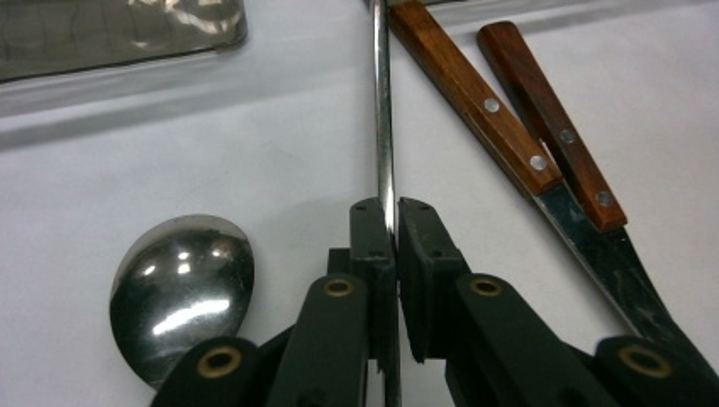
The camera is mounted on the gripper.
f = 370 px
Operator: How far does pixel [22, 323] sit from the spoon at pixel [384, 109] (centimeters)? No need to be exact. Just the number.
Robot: 13
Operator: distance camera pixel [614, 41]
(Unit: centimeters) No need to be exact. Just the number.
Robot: 18
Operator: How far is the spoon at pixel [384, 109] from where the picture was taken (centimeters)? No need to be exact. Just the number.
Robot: 13
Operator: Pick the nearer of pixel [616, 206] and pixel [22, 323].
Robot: pixel [22, 323]
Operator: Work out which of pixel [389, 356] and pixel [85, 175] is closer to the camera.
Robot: pixel [389, 356]
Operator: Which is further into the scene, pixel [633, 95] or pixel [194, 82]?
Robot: pixel [633, 95]
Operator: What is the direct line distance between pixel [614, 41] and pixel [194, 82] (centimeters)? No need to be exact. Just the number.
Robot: 20
